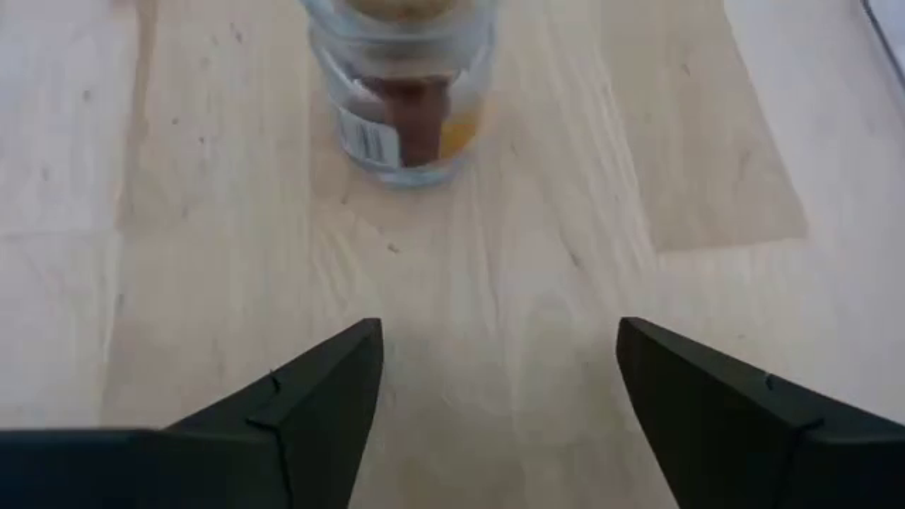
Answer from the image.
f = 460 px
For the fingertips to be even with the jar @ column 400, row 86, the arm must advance 0.8 centimeters.
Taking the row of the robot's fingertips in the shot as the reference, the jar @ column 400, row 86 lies above it.
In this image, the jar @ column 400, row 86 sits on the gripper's left.
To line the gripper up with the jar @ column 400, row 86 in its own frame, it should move 2.2 centimeters to the left and 5.5 centimeters up.
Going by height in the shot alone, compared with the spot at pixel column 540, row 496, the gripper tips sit higher.
